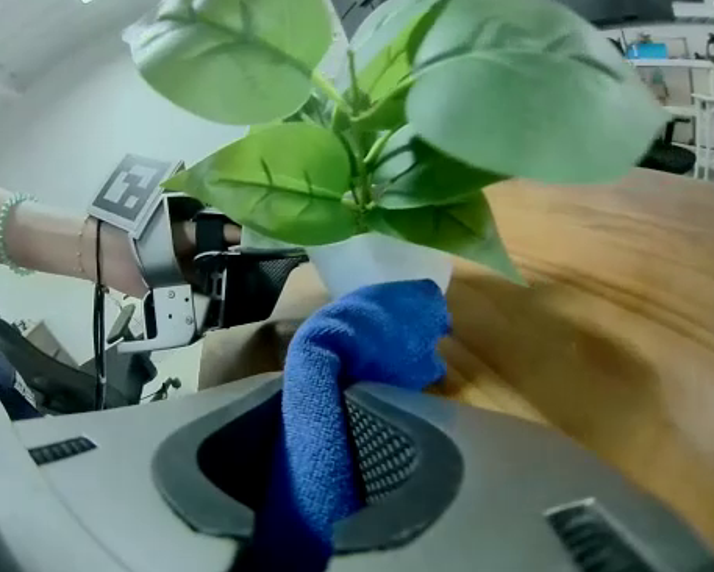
how much behind the spot at (208, 402) is the blue cloth at (344, 377)
Report lengths in millimeters. Answer in JSON.
Answer:
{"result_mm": 34}
Is the gap between the camera and the spot at (152, 169) smaller than 60 millimeters? Answer in JSON.
Answer:
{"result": false}
The spot at (280, 394) vs the spot at (463, 389): is the first one nearer the camera? Answer in JSON.
Answer:
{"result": true}
distance camera the spot at (349, 311)
Report lengths in millimeters. Answer in JSON.
Answer:
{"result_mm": 108}
What's the depth of the spot at (358, 393) in this frame (millimeters)? Answer in JSON.
Answer:
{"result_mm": 91}
How far apart are the spot at (463, 389) and the blue cloth at (344, 377) in real space, point to point (millimeters)? Answer in JSON.
Answer:
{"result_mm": 72}
Depth of the spot at (107, 211) from the viewer (millimeters)? Answer in JSON.
Answer:
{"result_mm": 103}
